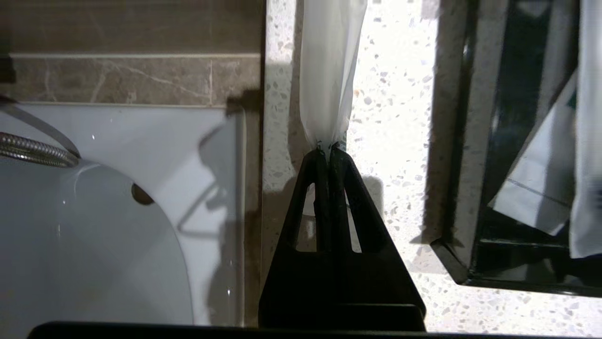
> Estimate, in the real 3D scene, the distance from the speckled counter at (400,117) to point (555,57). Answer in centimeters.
It's about 8.1 centimeters.
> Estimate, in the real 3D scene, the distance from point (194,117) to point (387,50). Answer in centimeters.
It's about 41.0 centimeters.
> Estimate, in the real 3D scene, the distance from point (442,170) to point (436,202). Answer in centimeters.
It's about 1.9 centimeters.
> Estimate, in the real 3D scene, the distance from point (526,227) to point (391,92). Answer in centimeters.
It's about 10.5 centimeters.
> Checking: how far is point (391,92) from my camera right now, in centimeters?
I'd estimate 17.5 centimeters.
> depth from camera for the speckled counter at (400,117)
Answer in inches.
About 6.9 inches.
